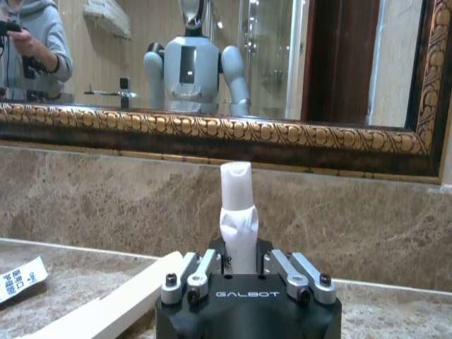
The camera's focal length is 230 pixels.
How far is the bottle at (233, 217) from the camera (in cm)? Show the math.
Actual span: about 3.5 cm
Endpoints: (219, 217), (258, 217)
Span in pixels = 258 - 219 = 39 px
Depth = focal length * actual span / span in pixels = 230 * 3.5 / 39 = 20.6 cm
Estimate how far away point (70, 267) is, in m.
0.34
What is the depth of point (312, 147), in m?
0.33
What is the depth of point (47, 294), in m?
0.28
